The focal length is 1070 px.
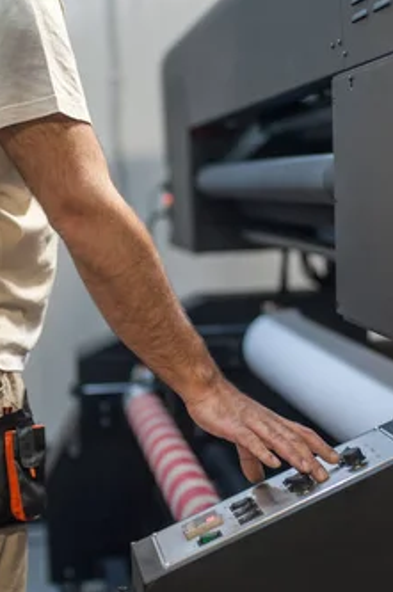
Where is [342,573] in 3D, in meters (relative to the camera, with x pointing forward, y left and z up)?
(1.04, -0.14, -0.27)

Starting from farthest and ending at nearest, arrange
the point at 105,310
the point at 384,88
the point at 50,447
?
1. the point at 50,447
2. the point at 105,310
3. the point at 384,88

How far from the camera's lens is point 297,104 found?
189 cm

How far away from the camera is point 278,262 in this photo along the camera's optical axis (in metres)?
3.54

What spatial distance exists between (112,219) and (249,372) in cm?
143

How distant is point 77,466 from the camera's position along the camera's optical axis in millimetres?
2794

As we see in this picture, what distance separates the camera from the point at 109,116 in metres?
3.41

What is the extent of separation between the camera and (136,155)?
11.3 ft

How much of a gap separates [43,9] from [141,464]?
1806mm

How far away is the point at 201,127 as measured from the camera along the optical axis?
2.43 metres

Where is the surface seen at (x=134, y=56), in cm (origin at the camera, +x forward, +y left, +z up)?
(341, 20, 77)

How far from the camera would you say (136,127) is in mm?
3430

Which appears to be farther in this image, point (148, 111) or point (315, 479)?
point (148, 111)

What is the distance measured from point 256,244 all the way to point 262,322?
0.20m

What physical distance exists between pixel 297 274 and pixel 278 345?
4.61 ft

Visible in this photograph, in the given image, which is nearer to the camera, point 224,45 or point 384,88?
point 384,88

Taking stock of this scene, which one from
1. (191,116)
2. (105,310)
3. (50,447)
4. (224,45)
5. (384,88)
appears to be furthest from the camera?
(50,447)

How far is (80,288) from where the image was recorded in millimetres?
3433

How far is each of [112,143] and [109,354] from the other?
2.75 feet

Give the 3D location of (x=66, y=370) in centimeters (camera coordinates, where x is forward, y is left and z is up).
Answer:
(345, 42, -24)

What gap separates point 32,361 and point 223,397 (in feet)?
7.45

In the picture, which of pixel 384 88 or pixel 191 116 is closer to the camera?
pixel 384 88

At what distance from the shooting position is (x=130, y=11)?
133 inches
